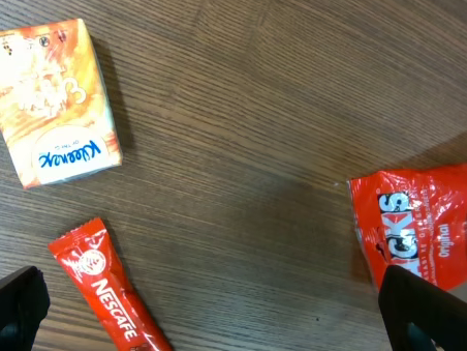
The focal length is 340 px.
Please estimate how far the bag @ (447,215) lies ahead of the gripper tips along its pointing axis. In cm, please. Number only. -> 11.9
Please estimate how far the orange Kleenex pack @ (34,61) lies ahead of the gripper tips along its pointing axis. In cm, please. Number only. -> 9.1
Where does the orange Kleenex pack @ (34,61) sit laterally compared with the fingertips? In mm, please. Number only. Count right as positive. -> -83
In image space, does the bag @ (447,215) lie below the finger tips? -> no
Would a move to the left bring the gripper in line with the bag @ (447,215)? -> no
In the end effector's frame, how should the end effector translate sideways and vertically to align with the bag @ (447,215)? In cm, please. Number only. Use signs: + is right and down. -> [16.2, 5.9]
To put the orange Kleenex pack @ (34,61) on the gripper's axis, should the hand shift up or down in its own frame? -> up
